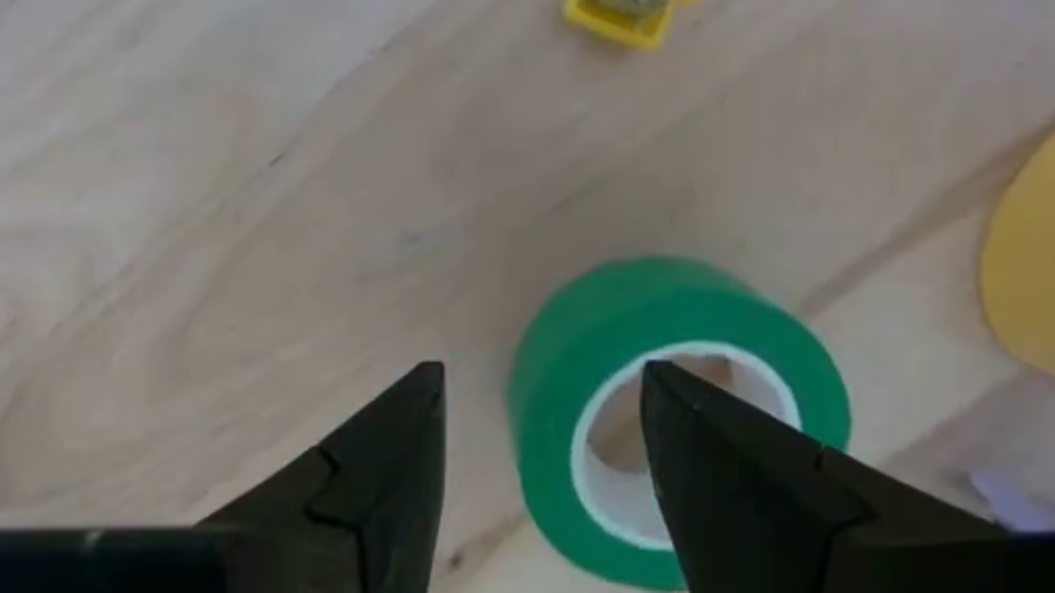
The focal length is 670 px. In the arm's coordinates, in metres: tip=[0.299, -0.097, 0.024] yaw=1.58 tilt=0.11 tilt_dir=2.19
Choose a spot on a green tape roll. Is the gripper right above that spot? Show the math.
Green tape roll: at (650, 308)
Going straight down, the gripper lands at: (519, 326)
Offset right in the picture ≈ 0.021 m
Offset up in the picture ≈ 0.009 m
Picture right, in the arm's axes = (cos(yaw), sin(yaw)) = (cos(1.58), sin(1.58)) = (-0.009, 1.000)
Picture up, in the arm's axes = (-sin(yaw), cos(yaw)) = (-1.000, -0.009)
Move = offset right * picture right + offset up * picture up = 0.021 * (-0.009, 1.000) + 0.009 * (-1.000, -0.009) = (-0.009, 0.021) m
Target = tip + move = (0.299, -0.097) + (-0.009, 0.021) = (0.290, -0.076) m
Length of the move = sqrt((-0.009)^2 + 0.021^2) = 0.023 m
Lined up (within 0.02 m)? 0.023 >= 0.02, so no
